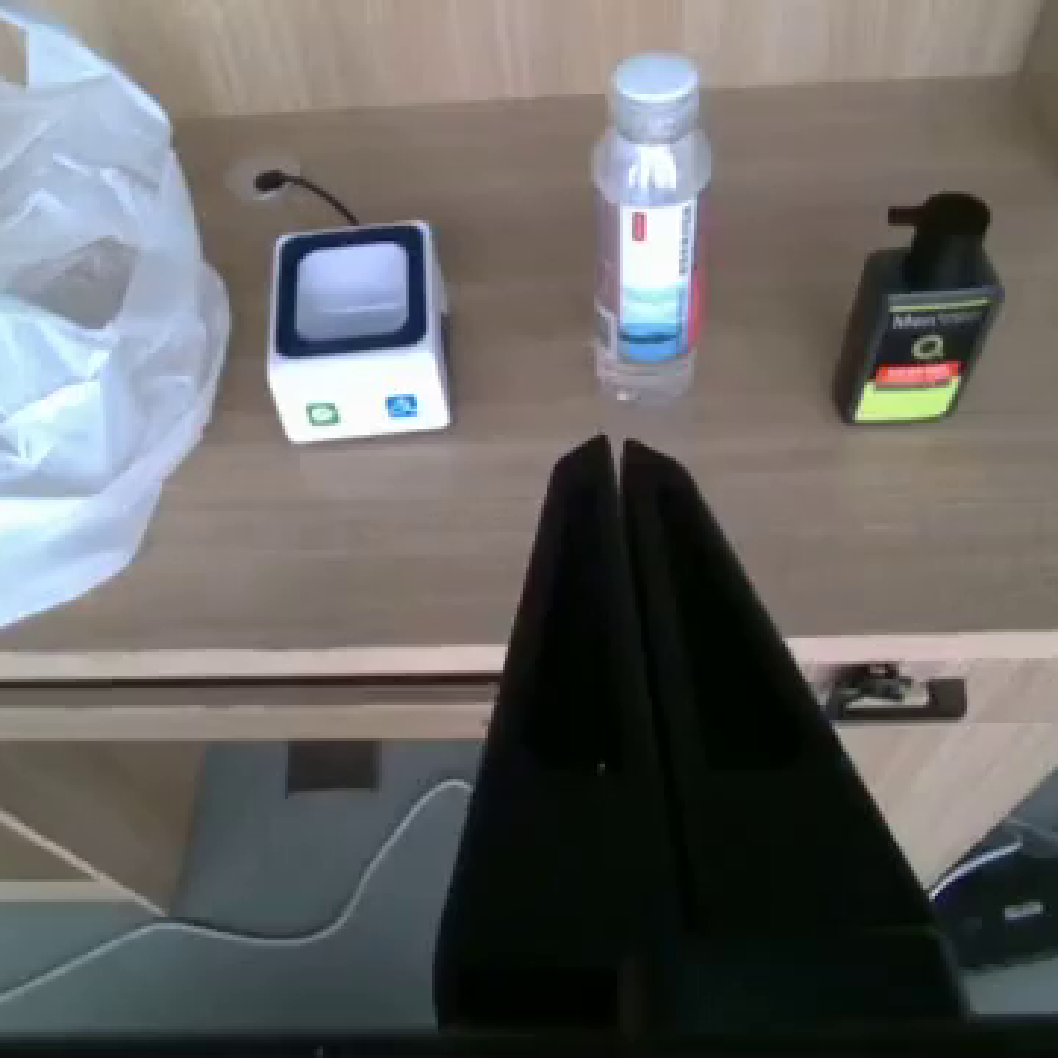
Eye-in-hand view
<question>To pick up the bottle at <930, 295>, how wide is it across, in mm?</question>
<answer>68 mm</answer>
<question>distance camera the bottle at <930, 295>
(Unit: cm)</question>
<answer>46.8 cm</answer>
